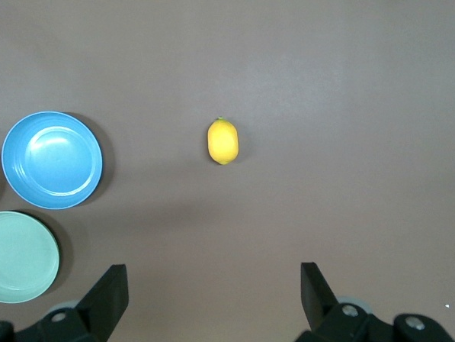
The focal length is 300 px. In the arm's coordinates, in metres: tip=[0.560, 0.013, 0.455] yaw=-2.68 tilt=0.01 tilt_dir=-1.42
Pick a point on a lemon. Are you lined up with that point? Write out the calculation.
Lemon: pixel (222, 133)
Going straight down, the gripper lands at: (226, 165)
Gap right in the picture ≈ -0.005 m
Gap up in the picture ≈ 0.067 m
Picture right, in the arm's axes = (cos(yaw), sin(yaw)) = (cos(-2.68), sin(-2.68)) = (-0.895, -0.445)
Picture up, in the arm's axes = (-sin(yaw), cos(yaw)) = (0.445, -0.895)
Move = gap right × picture right + gap up × picture up = -0.005 × (-0.895, -0.445) + 0.067 × (0.445, -0.895) = (0.034, -0.058) m
Target = tip + move = (0.560, 0.013) + (0.034, -0.058) = (0.594, -0.045) m
Length of the move = √(0.034² + (-0.058)²) = 0.067 m
Lined up (within 0.02 m)? 0.067 ≥ 0.02, so no
